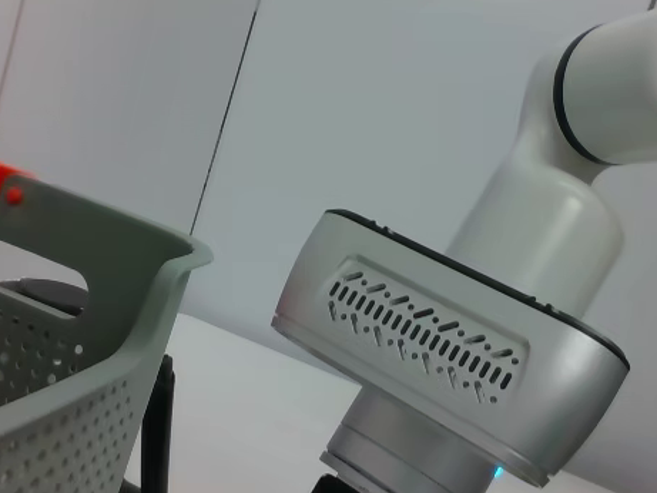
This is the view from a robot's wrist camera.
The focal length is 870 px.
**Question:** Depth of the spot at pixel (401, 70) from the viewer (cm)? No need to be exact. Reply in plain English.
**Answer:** The camera is separated from the spot at pixel (401, 70) by 92cm.

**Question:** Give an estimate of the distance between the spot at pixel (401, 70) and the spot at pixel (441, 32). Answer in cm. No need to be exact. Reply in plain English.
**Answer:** The spot at pixel (401, 70) and the spot at pixel (441, 32) are 6cm apart.

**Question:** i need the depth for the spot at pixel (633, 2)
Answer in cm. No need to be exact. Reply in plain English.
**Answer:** The camera sees the spot at pixel (633, 2) at a depth of 86cm.

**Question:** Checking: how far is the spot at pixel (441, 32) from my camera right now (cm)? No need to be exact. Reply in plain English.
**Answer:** From the lens, the spot at pixel (441, 32) is about 91cm away.

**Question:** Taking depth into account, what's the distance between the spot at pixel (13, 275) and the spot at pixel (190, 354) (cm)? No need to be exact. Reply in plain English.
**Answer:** The actual distance between the spot at pixel (13, 275) and the spot at pixel (190, 354) is close to 20cm.

